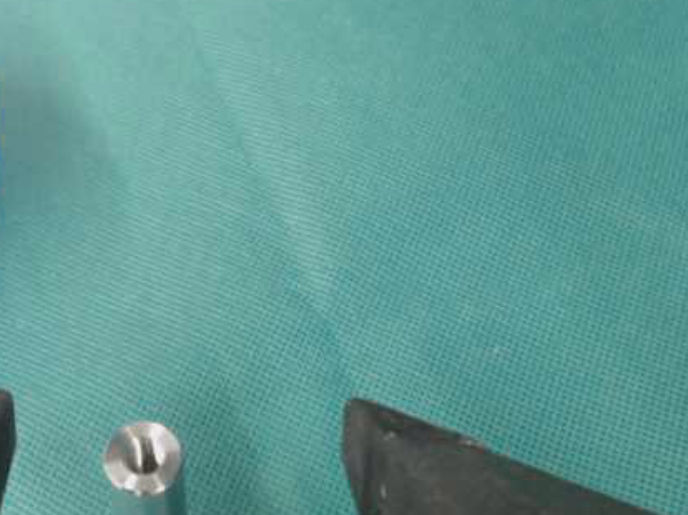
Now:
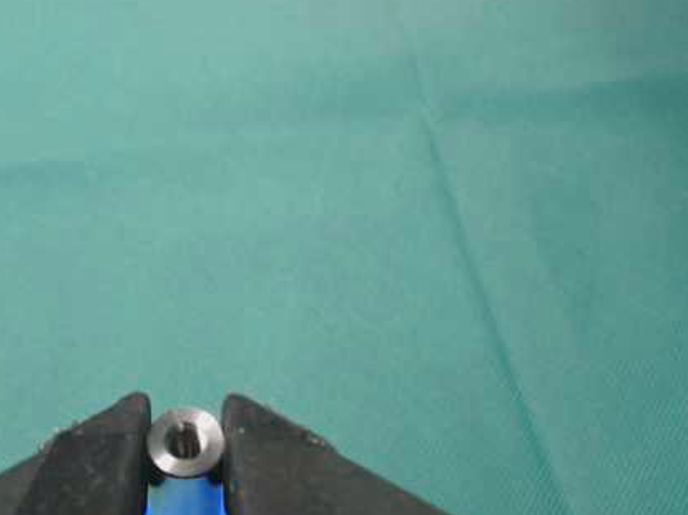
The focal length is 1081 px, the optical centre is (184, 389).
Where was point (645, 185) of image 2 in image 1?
out of view
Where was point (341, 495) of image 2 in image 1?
on the gripper
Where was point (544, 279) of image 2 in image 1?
out of view
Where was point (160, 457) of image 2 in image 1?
moved
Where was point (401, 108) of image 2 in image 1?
out of view
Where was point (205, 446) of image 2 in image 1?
moved
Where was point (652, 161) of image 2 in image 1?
out of view
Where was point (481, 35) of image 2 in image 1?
out of view
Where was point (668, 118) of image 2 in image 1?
out of view
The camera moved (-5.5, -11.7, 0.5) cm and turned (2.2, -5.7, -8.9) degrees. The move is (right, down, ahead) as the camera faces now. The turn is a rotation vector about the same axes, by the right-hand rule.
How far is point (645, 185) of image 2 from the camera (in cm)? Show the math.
Match in image 1: out of view, so can't triangulate
Estimated depth ≈ 32.8 cm
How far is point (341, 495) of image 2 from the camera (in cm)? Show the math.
Match in image 1: it moves with the camera, so can't triangulate
Estimated depth ≈ 11.1 cm
